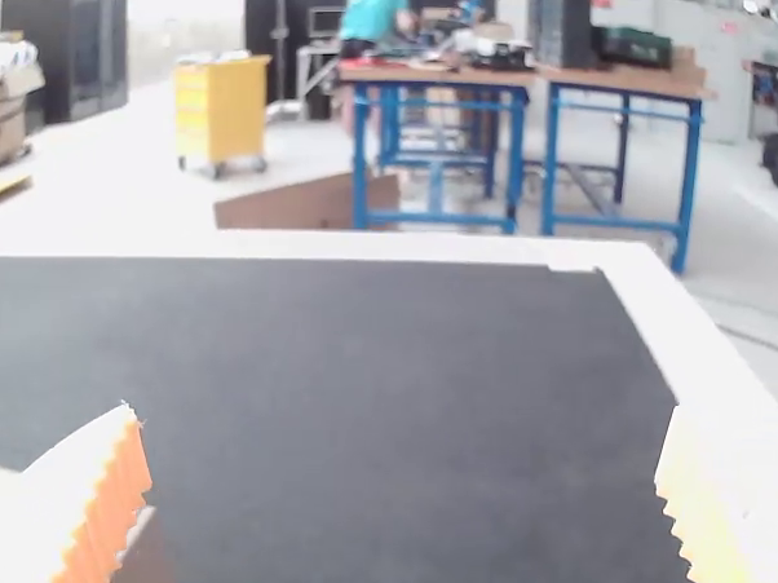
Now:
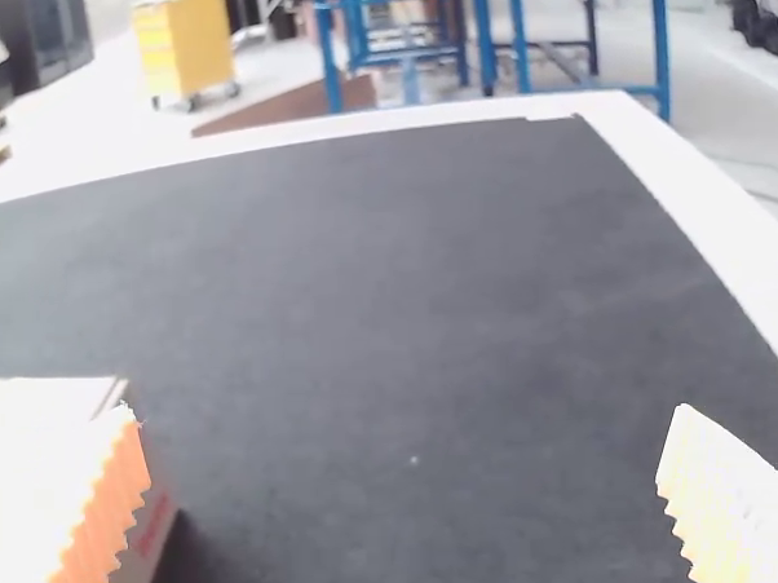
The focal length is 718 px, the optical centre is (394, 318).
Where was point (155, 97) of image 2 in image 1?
[182, 157]
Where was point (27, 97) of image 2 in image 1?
[57, 128]
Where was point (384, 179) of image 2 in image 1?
[402, 315]
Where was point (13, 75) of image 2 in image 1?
[46, 103]
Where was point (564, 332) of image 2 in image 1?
[552, 506]
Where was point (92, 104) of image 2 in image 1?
[119, 150]
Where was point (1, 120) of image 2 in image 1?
[27, 147]
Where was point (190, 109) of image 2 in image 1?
[215, 176]
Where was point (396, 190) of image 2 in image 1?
[412, 330]
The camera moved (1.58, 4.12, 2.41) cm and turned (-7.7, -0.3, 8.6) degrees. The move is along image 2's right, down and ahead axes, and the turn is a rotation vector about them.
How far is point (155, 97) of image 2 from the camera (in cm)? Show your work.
In image 1: (182, 157)
Lens distortion: too large to triangulate
Depth by eye ≈ 546.4 cm
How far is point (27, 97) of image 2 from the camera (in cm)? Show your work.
In image 1: (57, 128)
Lens distortion: too large to triangulate
Depth by eye ≈ 694.8 cm
